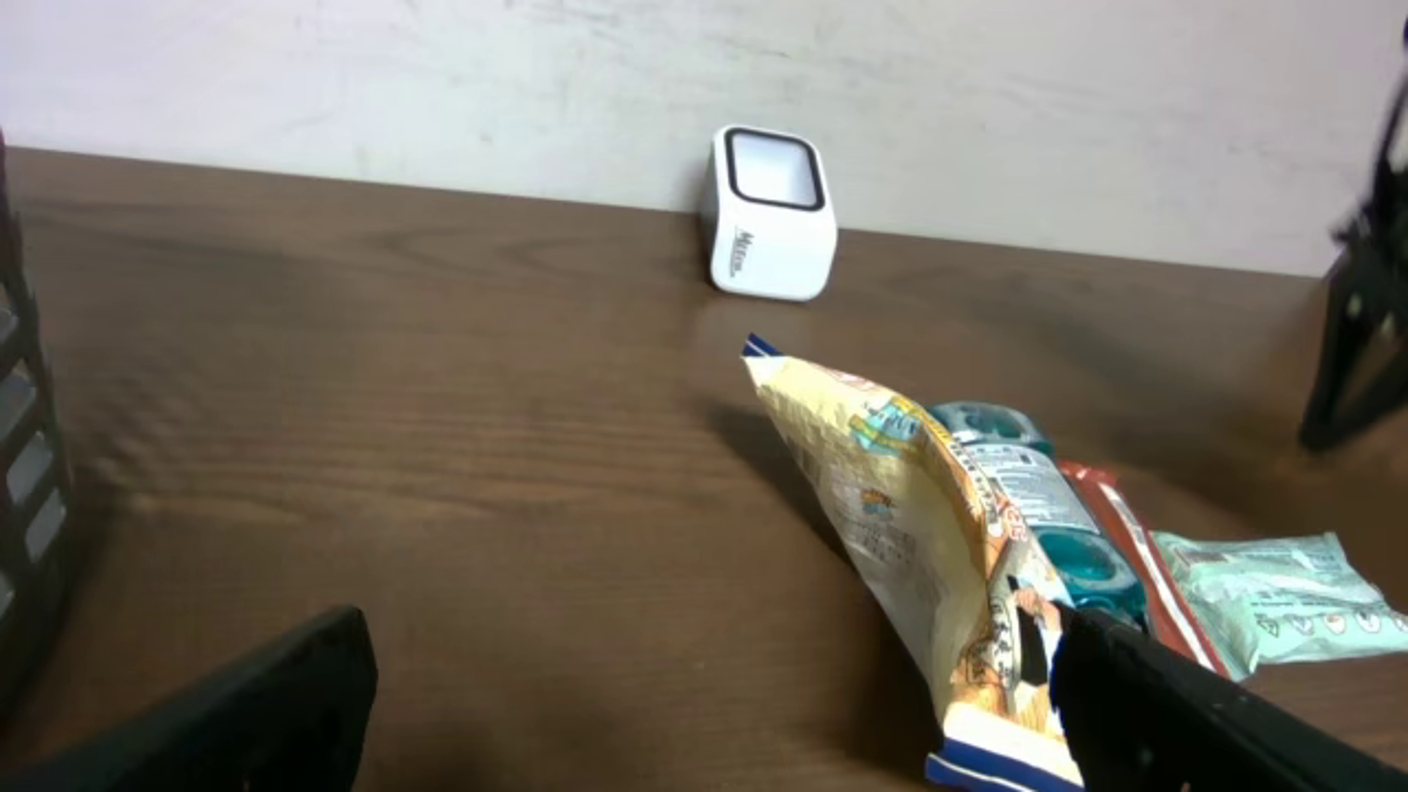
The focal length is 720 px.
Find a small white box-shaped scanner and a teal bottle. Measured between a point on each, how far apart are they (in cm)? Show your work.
Small white box-shaped scanner: at (764, 210), depth ≈ 49.6 cm
Teal bottle: at (999, 436), depth ≈ 37.5 cm
Difference across the image ≈ 18.9 cm
Depth difference = 49.6 − 37.5 = 12.1 cm
Straight-line distance = √(difference across the image² + depth difference²) = √(18.9² + 12.1²) = 22.4 cm
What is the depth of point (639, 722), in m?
0.250
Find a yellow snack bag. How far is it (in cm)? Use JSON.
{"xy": [936, 537], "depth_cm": 25.4}
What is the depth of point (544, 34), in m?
0.515
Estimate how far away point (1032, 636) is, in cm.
20.1
